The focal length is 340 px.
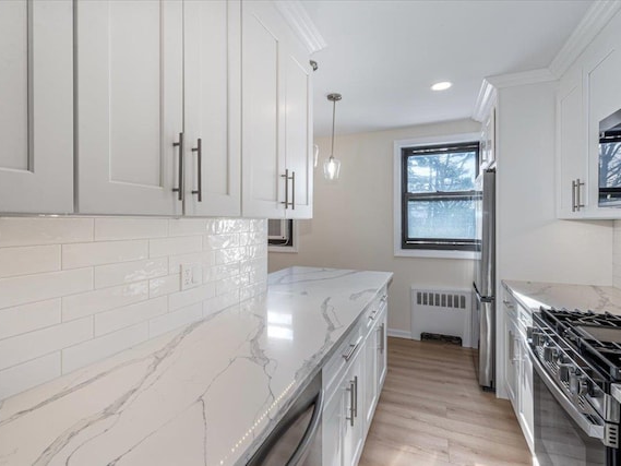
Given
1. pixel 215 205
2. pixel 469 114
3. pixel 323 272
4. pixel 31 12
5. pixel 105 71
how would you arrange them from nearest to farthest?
1. pixel 31 12
2. pixel 105 71
3. pixel 215 205
4. pixel 323 272
5. pixel 469 114

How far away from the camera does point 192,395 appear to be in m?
0.85

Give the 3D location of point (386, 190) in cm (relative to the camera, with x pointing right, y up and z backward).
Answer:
(93, 52, -416)

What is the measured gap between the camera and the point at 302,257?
4.58m

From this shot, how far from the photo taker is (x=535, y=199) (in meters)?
2.65

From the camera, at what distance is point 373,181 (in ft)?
13.8

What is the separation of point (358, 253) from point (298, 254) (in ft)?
2.74

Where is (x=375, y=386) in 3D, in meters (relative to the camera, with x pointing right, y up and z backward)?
(0.45, -1.06, -2.34)

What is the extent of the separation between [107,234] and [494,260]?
271cm

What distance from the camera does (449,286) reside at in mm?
3912

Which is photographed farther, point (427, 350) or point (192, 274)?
point (427, 350)

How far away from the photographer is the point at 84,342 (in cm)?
98

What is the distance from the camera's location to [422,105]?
3277 mm

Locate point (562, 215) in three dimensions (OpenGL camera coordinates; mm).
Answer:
(1796, 124, -2466)

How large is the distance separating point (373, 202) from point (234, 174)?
10.5 feet

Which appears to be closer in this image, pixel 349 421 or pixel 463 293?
pixel 349 421

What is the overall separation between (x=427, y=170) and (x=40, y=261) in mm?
3925

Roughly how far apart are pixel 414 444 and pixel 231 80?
230 centimetres

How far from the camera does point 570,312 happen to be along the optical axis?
5.62ft

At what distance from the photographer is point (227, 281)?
5.57ft

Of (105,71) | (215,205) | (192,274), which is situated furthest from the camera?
(192,274)

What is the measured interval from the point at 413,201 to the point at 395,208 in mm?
236

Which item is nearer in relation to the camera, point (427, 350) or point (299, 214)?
point (299, 214)
